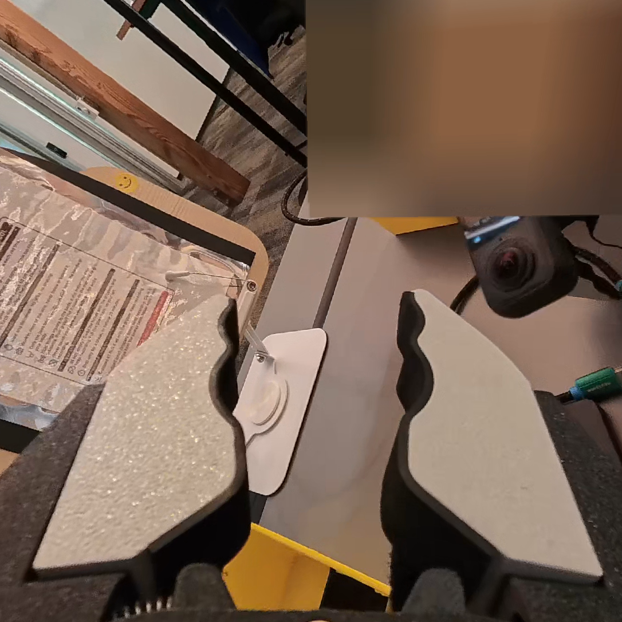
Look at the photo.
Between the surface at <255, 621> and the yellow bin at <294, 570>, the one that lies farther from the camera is the yellow bin at <294, 570>.
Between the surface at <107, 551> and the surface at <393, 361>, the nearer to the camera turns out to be the surface at <107, 551>.
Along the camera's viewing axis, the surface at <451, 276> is 50 cm out.
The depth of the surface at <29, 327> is 46 cm.
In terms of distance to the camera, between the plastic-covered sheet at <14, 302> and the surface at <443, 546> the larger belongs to the plastic-covered sheet at <14, 302>.
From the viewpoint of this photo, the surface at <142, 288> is 51 cm away.
